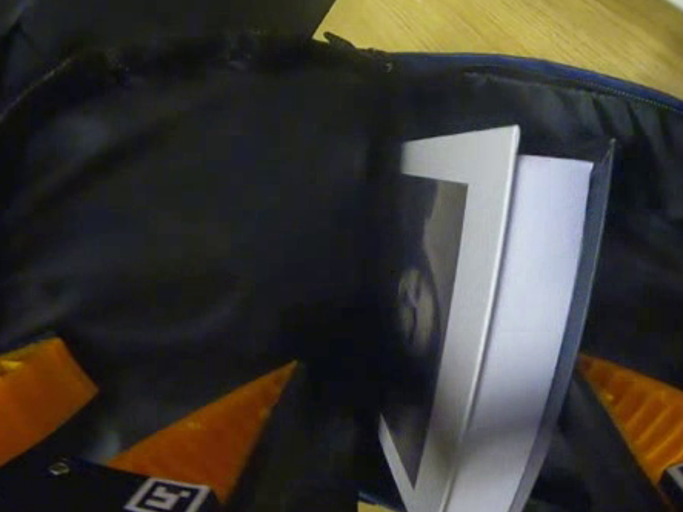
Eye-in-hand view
### What's the distance to the spot at x=393, y=40 from the camera position? (in centimeters)
39.0 cm

### is the spot at x=249, y=414 closer than 5 cm to the camera
no

### Can you tell if the spot at x=251, y=482 is more than 5.2 cm away from the camera?
yes

### depth of the spot at x=206, y=492
(in centimeters)
8.4 cm

### Answer this for the image: the spot at x=323, y=2 closer to the camera than the spot at x=222, y=449?
no

### How far from the spot at x=393, y=40 is the spot at x=323, y=2? (in centimeters)
13.4 cm

### How much is the distance from the spot at x=249, y=414 to the spot at x=251, y=482? (in centimeters)
3.1 cm

